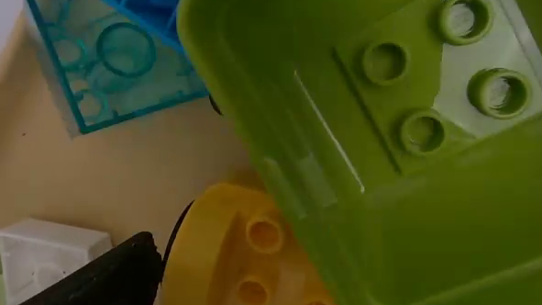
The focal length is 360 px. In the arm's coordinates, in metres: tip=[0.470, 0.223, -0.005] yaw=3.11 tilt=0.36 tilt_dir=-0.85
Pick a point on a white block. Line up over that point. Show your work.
White block: pixel (55, 253)
Where the gripper would land: (303, 253)
Error right in the image ≈ -0.076 m
Error up in the image ≈ -0.006 m
Image right, in the arm's axes = (cos(yaw), sin(yaw)) = (cos(3.11), sin(3.11)) = (-1.000, 0.032)
Image up, in the arm's axes = (-sin(yaw), cos(yaw)) = (-0.032, -1.000)
Move = error right × image right + error up × image up = -0.076 × (-1.000, 0.032) + (-0.006) × (-0.032, -1.000) = (0.076, 0.004) m
Goal = tip + move = (0.470, 0.223) + (0.076, 0.004) = (0.546, 0.227) m
Length of the move = √(0.076² + 0.004²) = 0.076 m
Lined up to begin with (within 0.02 m)? 0.076 ≥ 0.02, so no
